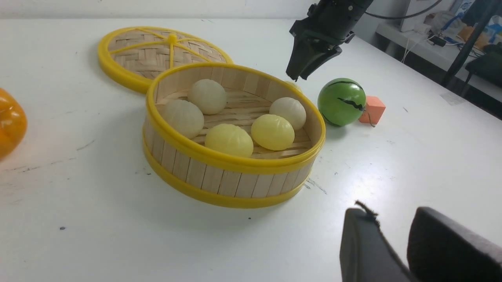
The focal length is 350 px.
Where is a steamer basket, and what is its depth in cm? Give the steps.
Location: (227, 180)
Opposite edges: (146, 115), (315, 157)
Apparent span = √((315 − 146)² + (157 − 115)²) = 174 px
Actual span ≈ 19.1 cm
Depth = focal length × actual span / apparent span = 350 × 19.1 / 174 = 38.4 cm
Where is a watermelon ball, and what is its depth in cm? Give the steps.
Location: (342, 96)
Opposite edges: (329, 82), (355, 120)
Apparent span = √((355 − 329)² + (120 − 82)²) = 46 px
Actual span ≈ 7.3 cm
Depth = focal length × actual span / apparent span = 350 × 7.3 / 46 = 55.5 cm
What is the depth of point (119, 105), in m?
0.479
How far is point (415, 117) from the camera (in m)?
0.700
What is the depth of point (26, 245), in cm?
29.4
